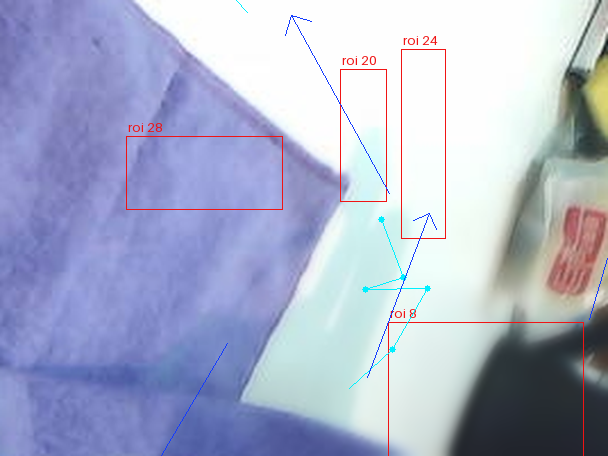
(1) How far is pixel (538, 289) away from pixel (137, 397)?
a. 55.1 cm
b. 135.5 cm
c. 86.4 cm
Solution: a. 55.1 cm
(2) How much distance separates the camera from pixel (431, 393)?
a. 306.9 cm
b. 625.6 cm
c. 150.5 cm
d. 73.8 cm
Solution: d. 73.8 cm
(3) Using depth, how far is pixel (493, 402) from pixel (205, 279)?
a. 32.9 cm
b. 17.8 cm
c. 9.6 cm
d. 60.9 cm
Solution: d. 60.9 cm
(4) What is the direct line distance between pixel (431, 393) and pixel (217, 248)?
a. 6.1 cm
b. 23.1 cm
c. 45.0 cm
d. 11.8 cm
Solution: c. 45.0 cm
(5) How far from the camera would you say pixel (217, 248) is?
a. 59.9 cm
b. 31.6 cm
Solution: b. 31.6 cm
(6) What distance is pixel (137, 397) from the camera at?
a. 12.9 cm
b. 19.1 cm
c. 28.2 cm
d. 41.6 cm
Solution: c. 28.2 cm
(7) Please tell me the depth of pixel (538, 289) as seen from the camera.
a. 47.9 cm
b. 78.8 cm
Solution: b. 78.8 cm
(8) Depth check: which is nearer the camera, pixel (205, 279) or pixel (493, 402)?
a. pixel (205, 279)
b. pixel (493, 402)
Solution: a. pixel (205, 279)
